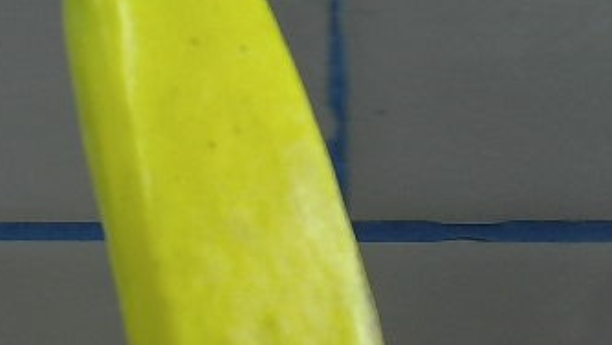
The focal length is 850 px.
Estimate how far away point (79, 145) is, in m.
0.455
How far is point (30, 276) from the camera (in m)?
0.457
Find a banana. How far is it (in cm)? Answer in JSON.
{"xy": [250, 314], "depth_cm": 11.9}
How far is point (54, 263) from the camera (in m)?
0.454
